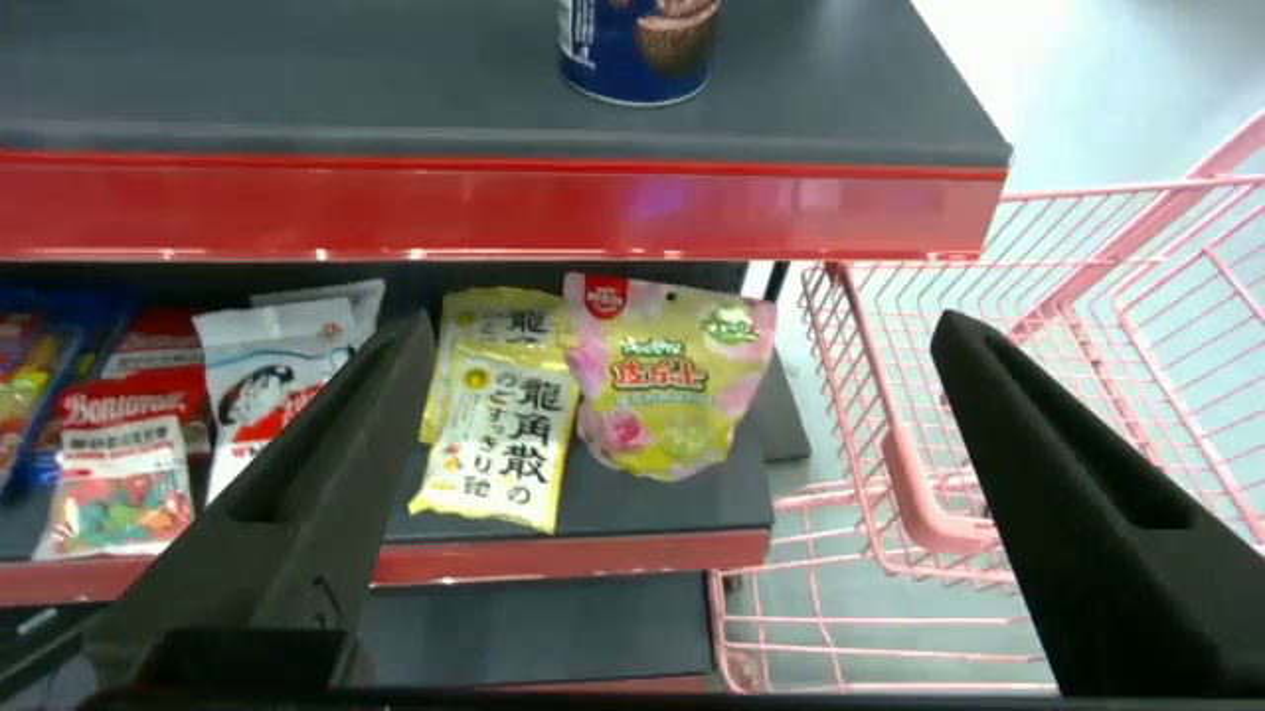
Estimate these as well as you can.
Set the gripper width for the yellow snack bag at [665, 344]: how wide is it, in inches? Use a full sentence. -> The width across the yellow snack bag at [665, 344] works out to 6.1 in.
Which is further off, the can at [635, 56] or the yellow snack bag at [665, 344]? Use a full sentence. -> Checking the can at [635, 56] against the yellow snack bag at [665, 344], the farther from the camera turns out to be the yellow snack bag.
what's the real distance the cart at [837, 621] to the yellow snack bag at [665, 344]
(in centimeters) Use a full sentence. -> The distance from the cart at [837, 621] to the yellow snack bag at [665, 344] is 67.1 cm.
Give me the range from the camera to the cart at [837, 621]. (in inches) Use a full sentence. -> From the viewpoint of this photo, the cart at [837, 621] is 38.3 in away.
